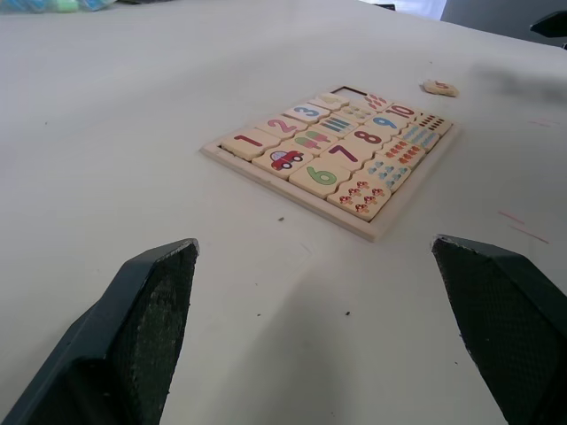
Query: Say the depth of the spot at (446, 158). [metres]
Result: 0.273 m
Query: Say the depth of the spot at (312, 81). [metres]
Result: 0.378 m
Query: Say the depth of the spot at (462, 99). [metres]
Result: 0.402 m
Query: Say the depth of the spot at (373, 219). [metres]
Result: 0.198 m
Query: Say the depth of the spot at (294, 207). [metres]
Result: 0.197 m
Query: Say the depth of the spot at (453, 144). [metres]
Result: 0.296 m
